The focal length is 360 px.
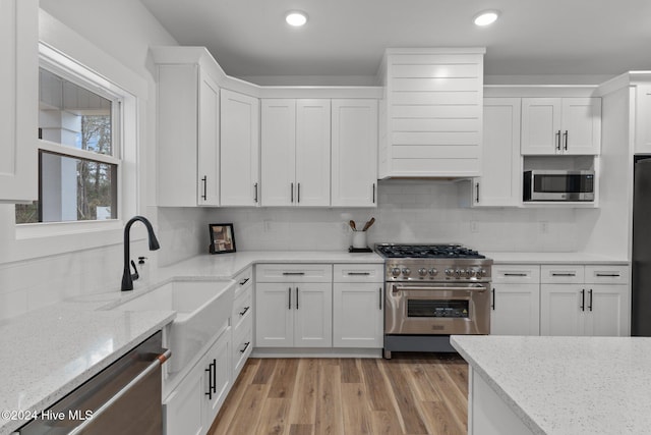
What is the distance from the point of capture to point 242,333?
278cm

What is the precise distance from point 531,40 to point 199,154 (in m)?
2.88

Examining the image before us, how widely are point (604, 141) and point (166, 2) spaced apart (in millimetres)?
3869

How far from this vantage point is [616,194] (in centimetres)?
320

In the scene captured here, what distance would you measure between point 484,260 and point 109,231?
284cm

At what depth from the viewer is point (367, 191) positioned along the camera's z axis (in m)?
3.43

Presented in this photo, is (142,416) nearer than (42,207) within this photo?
Yes

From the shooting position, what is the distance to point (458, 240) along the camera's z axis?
377 cm

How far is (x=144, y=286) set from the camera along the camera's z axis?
2.03 meters

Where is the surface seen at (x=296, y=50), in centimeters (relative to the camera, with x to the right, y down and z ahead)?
(-26, -149, 320)

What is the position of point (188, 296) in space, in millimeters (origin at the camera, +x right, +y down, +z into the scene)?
(-900, 522, 2365)

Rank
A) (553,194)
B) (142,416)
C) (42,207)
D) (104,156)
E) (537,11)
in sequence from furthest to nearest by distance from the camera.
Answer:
(553,194), (537,11), (104,156), (42,207), (142,416)

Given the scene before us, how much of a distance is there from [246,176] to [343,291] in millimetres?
1363

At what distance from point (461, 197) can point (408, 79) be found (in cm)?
131

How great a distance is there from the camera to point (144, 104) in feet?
8.23

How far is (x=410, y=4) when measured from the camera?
98.7 inches

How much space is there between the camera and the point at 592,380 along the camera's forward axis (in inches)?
34.0

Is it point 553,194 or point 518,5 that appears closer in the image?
point 518,5

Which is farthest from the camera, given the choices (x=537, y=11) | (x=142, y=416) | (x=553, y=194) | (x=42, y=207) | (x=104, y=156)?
(x=553, y=194)

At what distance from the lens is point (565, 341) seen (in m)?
1.14

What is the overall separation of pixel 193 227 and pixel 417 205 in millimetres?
2248

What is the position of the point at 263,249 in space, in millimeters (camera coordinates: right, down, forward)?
(-645, 331, 3771)

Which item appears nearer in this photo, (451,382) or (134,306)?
(134,306)
